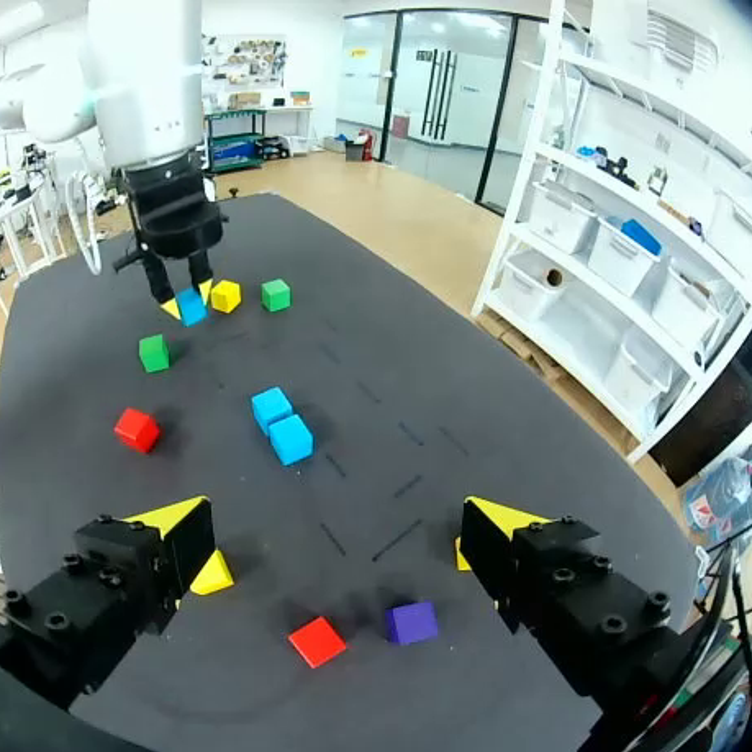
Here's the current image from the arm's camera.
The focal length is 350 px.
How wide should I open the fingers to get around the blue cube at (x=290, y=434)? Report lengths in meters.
0.035
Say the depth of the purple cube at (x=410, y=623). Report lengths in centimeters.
20.2
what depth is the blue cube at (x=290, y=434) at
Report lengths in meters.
0.302
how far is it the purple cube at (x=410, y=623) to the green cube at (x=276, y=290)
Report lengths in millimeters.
407
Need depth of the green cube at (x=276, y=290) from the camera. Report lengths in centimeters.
44.4
